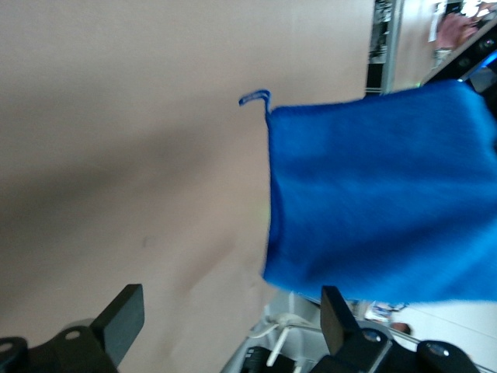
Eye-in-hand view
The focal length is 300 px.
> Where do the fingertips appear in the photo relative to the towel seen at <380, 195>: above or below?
below
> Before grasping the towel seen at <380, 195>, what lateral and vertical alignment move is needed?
right by 0.094 m / up by 0.056 m
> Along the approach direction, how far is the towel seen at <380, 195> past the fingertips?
0.033 m
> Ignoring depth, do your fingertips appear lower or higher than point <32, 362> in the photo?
higher
